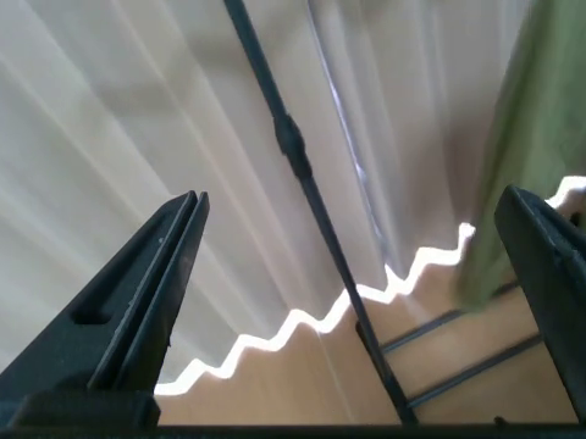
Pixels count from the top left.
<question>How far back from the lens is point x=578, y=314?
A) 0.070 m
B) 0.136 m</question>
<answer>B</answer>
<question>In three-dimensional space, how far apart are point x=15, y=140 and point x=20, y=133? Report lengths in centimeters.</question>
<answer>1.6 cm</answer>
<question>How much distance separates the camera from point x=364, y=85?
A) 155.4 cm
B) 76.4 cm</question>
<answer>B</answer>
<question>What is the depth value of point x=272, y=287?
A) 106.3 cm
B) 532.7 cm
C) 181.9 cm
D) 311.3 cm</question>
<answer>A</answer>
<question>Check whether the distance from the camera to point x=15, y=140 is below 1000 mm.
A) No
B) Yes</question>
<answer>B</answer>
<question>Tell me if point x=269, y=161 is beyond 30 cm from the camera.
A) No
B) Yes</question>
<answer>B</answer>
